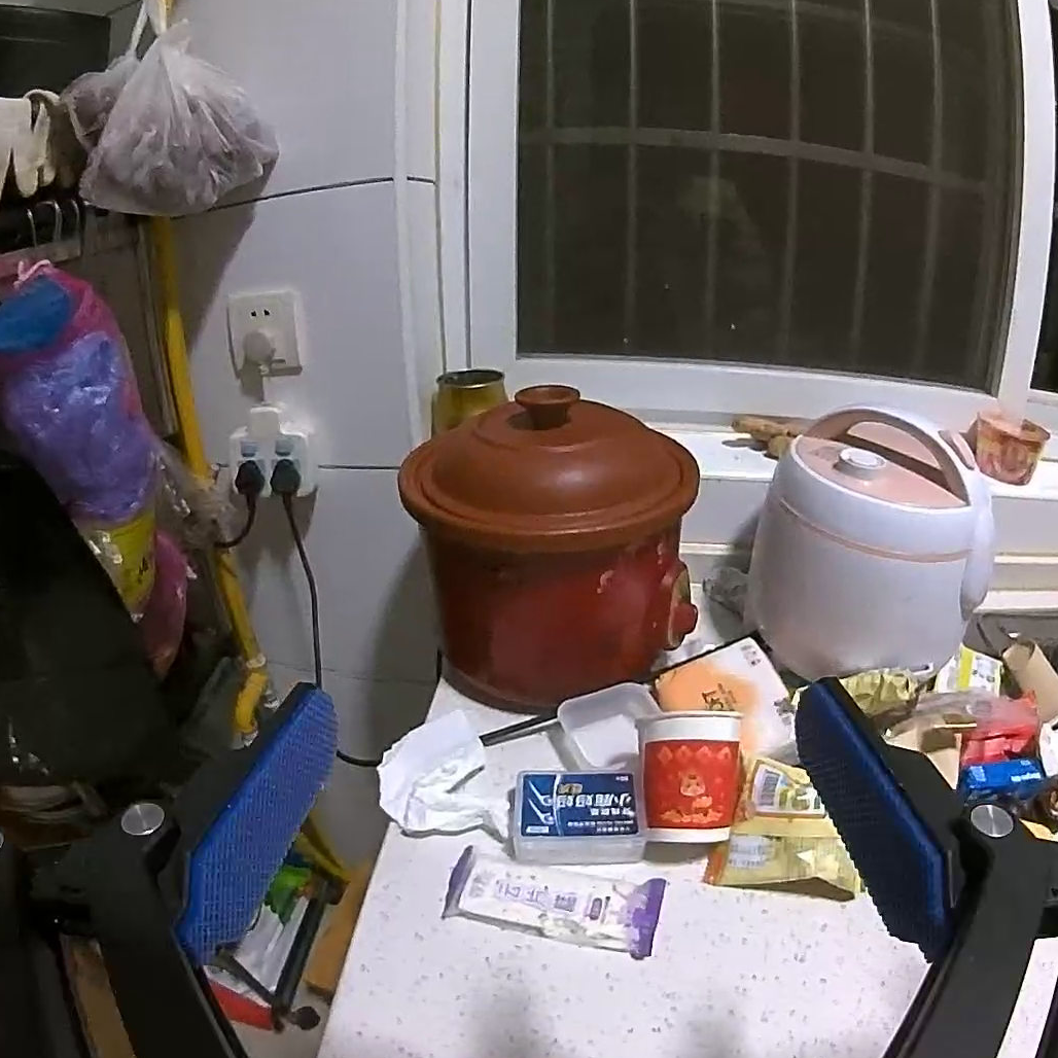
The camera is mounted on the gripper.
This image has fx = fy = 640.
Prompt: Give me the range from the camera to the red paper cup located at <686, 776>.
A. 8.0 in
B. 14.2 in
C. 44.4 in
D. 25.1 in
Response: B.

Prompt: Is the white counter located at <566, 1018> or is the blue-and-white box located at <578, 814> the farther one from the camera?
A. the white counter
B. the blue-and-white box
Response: B.

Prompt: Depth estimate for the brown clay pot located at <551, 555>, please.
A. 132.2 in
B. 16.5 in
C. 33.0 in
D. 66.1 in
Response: B.

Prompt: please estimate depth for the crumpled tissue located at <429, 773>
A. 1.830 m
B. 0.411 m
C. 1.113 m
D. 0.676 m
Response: B.

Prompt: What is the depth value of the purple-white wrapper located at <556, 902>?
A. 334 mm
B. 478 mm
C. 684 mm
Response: A.

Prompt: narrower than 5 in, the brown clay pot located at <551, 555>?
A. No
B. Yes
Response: A.

